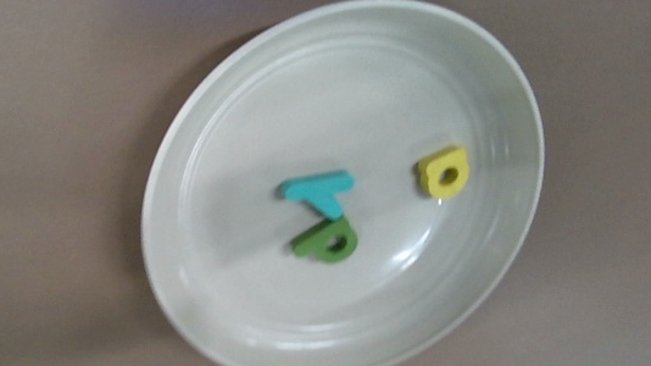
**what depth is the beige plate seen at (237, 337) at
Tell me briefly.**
From the lens, the beige plate seen at (237, 337) is about 25.2 cm away.

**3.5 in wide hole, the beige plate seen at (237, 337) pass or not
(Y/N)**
N

